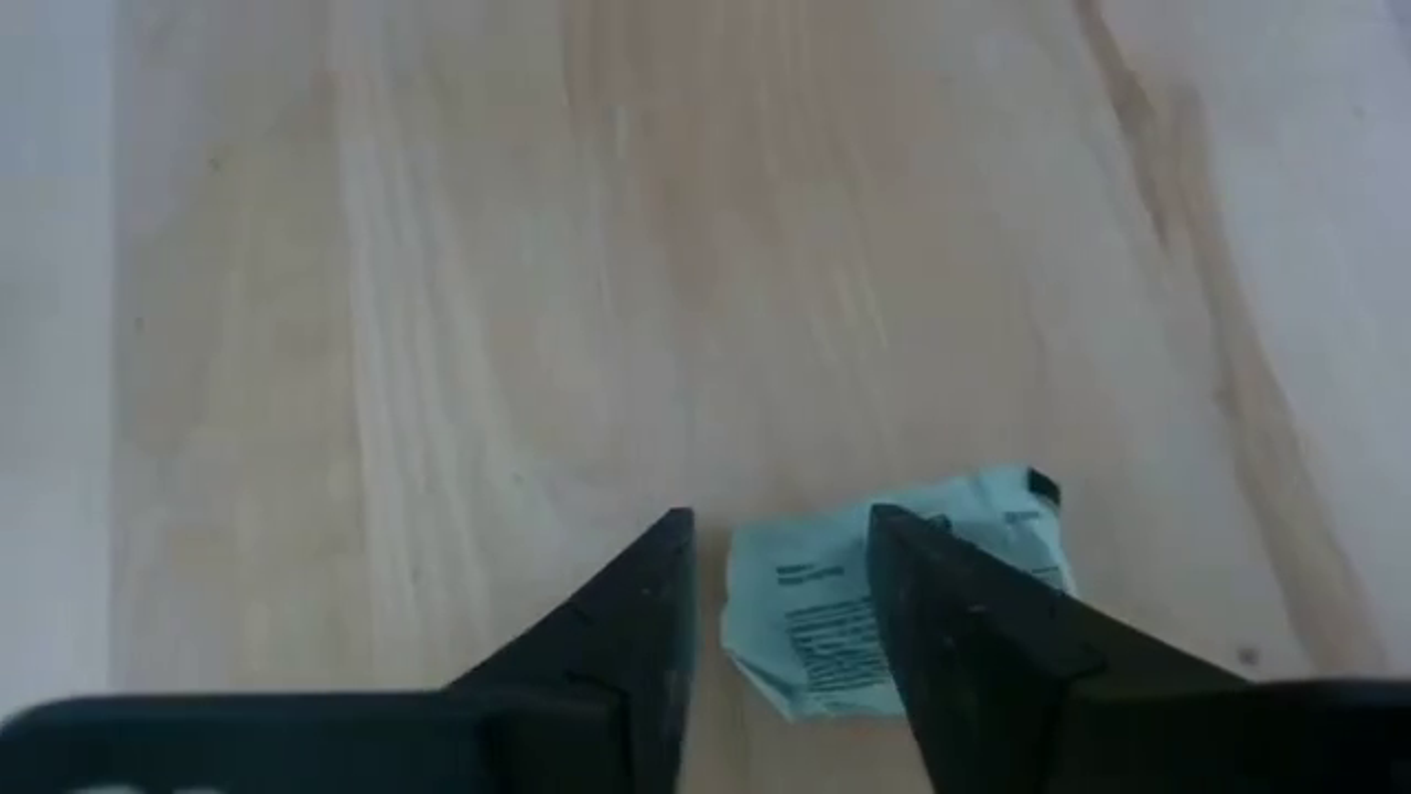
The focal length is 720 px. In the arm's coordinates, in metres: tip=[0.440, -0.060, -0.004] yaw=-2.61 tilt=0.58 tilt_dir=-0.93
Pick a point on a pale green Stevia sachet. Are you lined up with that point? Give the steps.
Pale green Stevia sachet: pixel (821, 616)
Where the gripper would land: (777, 528)
Error right in the image ≈ 0.006 m
Error up in the image ≈ -0.013 m
Image right, in the arm's axes = (cos(yaw), sin(yaw)) = (cos(-2.61), sin(-2.61)) = (-0.862, -0.507)
Image up, in the arm's axes = (-sin(yaw), cos(yaw)) = (0.507, -0.862)
Move = error right × image right + error up × image up = 0.006 × (-0.862, -0.507) + (-0.013) × (0.507, -0.862) = (-0.012, 0.008) m
Goal = tip + move = (0.440, -0.060) + (-0.012, 0.008) = (0.428, -0.052) m
Distance to move = √((-0.012)² + 0.008²) = 0.014 m
Lined up (within 0.02 m)? 0.014 < 0.02, so yes
